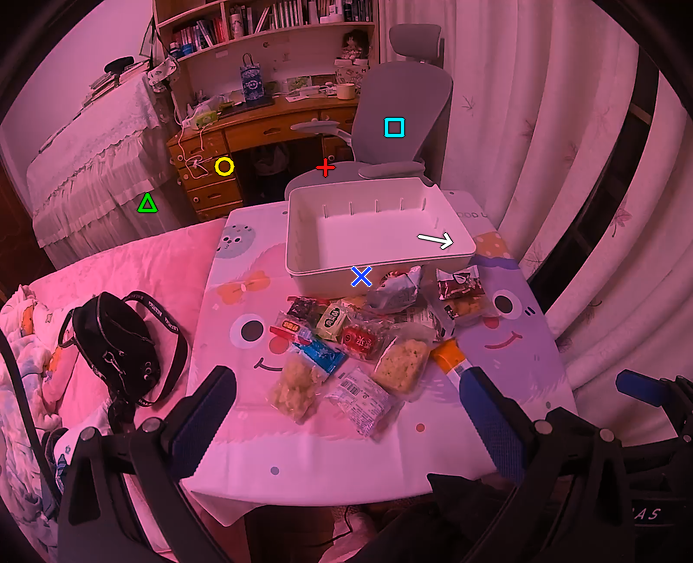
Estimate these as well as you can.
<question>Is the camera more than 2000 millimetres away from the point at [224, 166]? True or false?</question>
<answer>False</answer>
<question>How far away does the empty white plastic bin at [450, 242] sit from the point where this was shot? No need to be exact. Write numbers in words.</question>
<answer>Five hundred four millimetres</answer>
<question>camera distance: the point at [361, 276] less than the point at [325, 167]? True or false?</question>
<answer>True</answer>
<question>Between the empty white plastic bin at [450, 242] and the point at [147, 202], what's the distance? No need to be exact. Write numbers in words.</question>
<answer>One thousand five hundred sixty-eight millimetres</answer>
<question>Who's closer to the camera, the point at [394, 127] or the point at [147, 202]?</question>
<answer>The point at [394, 127]</answer>
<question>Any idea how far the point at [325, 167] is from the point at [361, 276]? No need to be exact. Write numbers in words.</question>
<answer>Nine hundred twenty-two millimetres</answer>
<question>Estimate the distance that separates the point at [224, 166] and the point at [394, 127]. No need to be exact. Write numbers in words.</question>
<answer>Nine hundred twenty-seven millimetres</answer>
